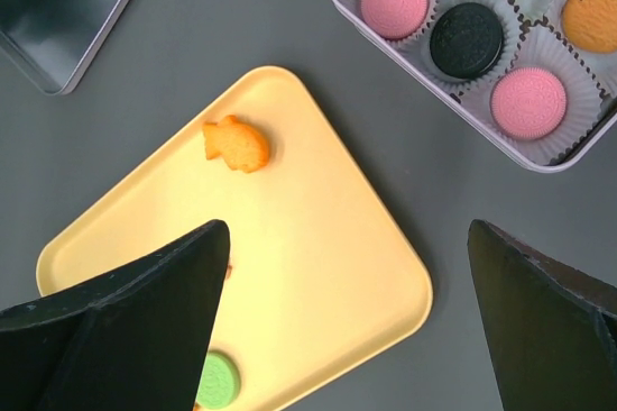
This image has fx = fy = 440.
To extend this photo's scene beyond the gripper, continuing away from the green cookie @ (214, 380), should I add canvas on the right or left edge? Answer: Right
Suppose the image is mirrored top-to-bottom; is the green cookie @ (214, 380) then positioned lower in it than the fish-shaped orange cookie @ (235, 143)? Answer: No
